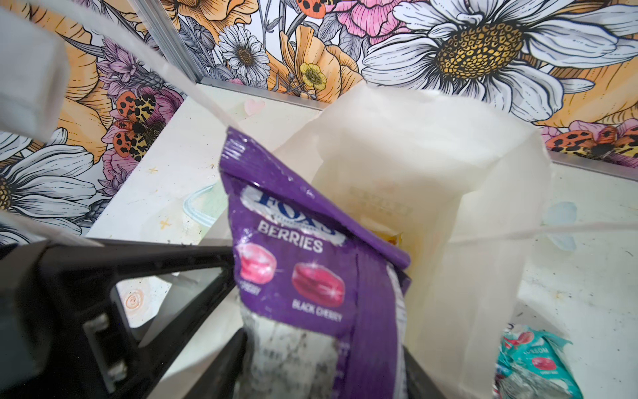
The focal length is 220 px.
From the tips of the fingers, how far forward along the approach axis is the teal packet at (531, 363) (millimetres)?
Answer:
About 86 mm.
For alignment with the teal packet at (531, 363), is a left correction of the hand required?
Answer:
No.
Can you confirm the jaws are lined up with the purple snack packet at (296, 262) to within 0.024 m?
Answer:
No.
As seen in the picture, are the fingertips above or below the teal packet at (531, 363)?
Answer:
Above.
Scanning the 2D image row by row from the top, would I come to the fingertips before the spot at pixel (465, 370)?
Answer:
Yes.
